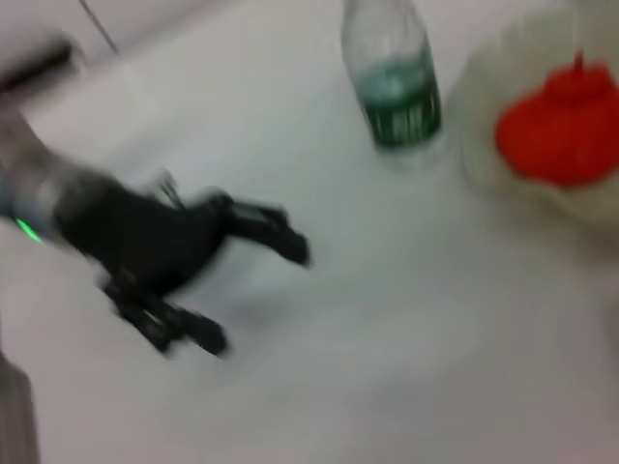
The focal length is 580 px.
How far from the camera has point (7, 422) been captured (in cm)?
43.1

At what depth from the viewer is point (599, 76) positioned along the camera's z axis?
0.368 metres

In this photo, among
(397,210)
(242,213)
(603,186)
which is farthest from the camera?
(397,210)

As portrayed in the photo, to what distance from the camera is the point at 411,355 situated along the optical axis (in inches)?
14.33

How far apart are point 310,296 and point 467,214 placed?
127mm

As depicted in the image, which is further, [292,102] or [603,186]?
[292,102]

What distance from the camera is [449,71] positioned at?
21.01 inches

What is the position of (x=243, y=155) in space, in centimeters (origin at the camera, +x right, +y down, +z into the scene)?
(-6.8, -7.4, 55.1)

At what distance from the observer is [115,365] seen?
0.435 metres

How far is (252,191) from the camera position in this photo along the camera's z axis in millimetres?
512

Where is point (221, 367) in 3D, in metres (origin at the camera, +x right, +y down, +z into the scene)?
(-0.065, 0.093, 0.404)

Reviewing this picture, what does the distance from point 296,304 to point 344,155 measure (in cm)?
15.2

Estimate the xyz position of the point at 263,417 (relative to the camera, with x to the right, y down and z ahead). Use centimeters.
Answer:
(-3.3, 11.6, 37.0)

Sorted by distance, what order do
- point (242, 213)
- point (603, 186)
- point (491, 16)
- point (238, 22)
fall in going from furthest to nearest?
point (238, 22) > point (491, 16) > point (603, 186) > point (242, 213)

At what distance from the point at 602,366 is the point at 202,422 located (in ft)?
0.794

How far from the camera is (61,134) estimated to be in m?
0.687

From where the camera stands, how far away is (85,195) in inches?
13.50

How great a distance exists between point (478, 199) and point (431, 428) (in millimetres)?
172

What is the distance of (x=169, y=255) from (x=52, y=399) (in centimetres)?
19.5

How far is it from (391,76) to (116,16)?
494mm

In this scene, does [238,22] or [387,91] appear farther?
[238,22]

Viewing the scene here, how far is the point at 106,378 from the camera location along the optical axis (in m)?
0.430
